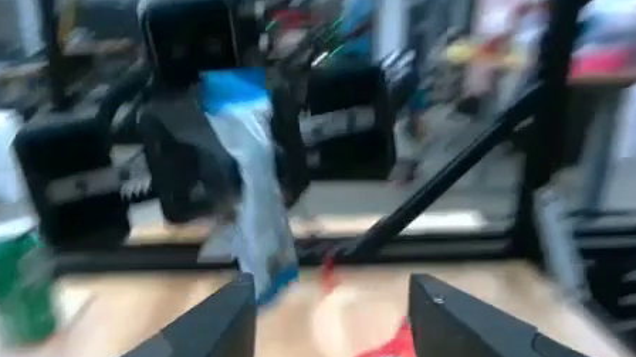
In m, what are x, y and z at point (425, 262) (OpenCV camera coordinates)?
(0.148, 0.118, 0.639)

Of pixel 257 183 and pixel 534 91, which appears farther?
pixel 534 91

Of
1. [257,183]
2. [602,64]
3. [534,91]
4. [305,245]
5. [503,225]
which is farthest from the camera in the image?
[602,64]

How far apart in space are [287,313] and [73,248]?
1.135 feet

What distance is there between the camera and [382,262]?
2.075ft

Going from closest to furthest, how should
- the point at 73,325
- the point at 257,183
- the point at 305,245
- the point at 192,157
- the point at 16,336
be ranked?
1. the point at 257,183
2. the point at 192,157
3. the point at 16,336
4. the point at 73,325
5. the point at 305,245

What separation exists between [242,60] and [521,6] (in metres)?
2.818

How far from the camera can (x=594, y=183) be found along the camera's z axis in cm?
230.7

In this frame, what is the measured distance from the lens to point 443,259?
0.641 metres

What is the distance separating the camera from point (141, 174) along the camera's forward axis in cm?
21.8

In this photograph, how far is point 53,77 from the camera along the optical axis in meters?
0.900

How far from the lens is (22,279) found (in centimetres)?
42.8

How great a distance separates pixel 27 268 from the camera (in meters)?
0.430

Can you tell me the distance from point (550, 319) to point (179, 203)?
18.47 inches

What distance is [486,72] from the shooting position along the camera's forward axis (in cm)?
284.3

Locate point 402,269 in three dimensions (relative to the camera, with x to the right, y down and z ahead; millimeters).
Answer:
(114, 125, 623)

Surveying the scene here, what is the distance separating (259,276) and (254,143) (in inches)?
2.05

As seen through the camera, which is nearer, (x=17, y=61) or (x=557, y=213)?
(x=557, y=213)

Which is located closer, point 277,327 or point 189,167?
point 189,167

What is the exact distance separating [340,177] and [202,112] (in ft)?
0.307

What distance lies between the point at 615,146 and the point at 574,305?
6.727 feet

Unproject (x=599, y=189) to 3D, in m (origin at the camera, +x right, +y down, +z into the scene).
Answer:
(1.375, 0.056, 2.315)

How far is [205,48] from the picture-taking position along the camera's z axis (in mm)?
243
